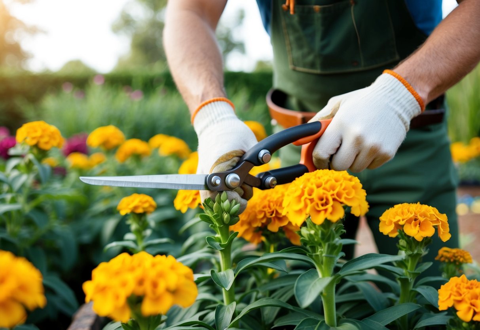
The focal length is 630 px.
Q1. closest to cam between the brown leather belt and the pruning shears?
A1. pruning shears

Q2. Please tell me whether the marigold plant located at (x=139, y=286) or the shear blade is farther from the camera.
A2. shear blade

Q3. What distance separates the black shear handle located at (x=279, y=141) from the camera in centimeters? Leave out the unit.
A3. 83.1

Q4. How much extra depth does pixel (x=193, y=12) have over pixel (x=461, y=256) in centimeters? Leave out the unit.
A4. 20.2

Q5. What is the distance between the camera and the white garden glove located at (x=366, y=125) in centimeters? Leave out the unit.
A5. 82.9

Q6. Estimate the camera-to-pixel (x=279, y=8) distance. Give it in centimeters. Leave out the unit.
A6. 109.4

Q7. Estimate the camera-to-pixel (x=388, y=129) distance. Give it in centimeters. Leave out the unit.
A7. 84.7

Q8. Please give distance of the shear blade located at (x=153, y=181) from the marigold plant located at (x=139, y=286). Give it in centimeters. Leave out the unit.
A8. 21.4

